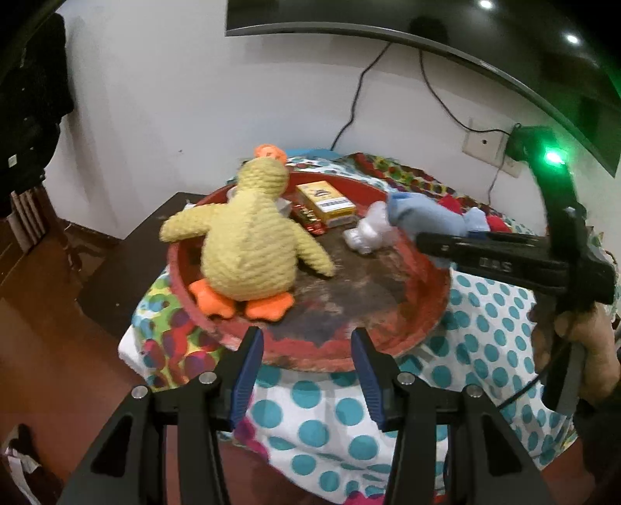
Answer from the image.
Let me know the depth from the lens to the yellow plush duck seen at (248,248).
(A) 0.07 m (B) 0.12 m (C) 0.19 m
(C)

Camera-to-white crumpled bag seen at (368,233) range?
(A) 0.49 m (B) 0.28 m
(B)

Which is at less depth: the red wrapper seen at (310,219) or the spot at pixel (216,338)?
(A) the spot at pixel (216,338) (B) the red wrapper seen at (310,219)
(A)

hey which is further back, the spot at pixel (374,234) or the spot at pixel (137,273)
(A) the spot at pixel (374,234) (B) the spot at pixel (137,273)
(B)

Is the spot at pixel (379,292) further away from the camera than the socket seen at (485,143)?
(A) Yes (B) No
(B)

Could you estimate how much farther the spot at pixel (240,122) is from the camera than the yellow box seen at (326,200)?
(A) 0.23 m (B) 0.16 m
(B)

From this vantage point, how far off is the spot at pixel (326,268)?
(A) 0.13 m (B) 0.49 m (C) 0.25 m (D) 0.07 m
(C)

